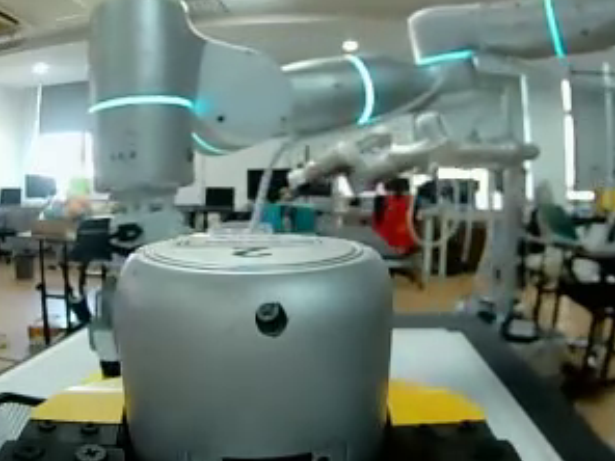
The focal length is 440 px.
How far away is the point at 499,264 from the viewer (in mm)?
2168

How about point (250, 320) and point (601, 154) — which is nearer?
point (250, 320)

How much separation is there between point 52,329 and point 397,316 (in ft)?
7.66

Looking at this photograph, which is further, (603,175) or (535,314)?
(603,175)

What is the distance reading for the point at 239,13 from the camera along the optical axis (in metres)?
3.67

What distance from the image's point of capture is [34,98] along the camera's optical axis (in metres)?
4.87

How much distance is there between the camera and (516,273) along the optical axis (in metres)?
2.18

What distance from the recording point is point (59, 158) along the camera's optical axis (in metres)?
4.70

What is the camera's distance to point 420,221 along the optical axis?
474.5cm

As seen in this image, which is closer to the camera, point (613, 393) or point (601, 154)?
point (613, 393)

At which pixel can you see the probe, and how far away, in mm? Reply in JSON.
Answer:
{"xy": [250, 428], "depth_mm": 68}

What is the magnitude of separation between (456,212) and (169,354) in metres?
4.85

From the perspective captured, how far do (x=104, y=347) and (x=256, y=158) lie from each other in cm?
449.0

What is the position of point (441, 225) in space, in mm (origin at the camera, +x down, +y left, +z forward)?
(-40, -1478, 4705)

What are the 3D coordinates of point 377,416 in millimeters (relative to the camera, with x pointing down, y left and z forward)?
(36, -14, 80)

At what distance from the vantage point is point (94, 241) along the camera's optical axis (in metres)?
0.37

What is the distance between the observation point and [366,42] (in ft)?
13.91

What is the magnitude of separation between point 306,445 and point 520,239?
237.2cm
